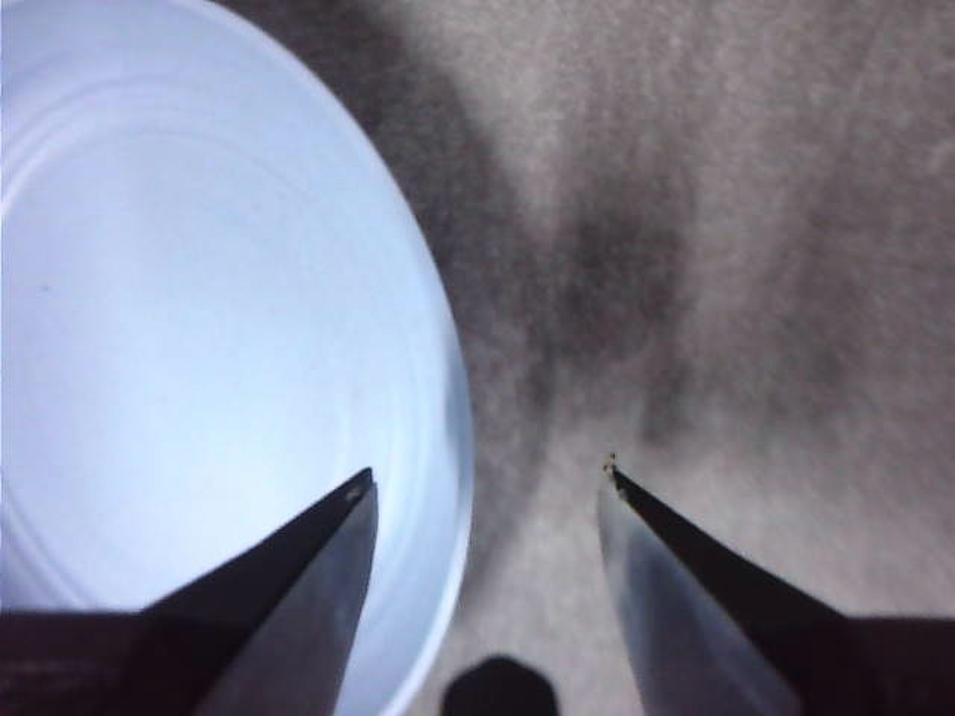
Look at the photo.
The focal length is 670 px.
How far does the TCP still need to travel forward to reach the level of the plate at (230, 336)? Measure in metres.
I'd say 0.058 metres.
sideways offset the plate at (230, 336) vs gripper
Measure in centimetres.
Roughly 6.7 centimetres to the left for the plate at (230, 336).
